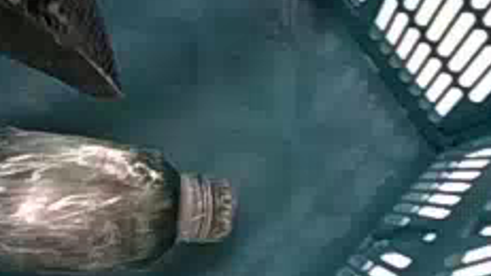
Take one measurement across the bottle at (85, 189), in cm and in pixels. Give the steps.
Physical span: about 6.3 cm
Endpoints: (78, 273), (90, 138)
Span in the image = sqrt((90 - 78)^2 + (273 - 138)^2) = 136 px
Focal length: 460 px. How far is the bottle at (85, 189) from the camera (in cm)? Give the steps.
Depth = focal length * physical span / span in the image = 460 * 6.3 / 136 = 21.3 cm
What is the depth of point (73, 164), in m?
0.202
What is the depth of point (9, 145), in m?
0.196
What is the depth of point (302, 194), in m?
0.335
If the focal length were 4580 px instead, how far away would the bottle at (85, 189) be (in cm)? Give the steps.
Depth = focal length * physical span / span in the image = 4580 * 6.3 / 136 = 212.2 cm
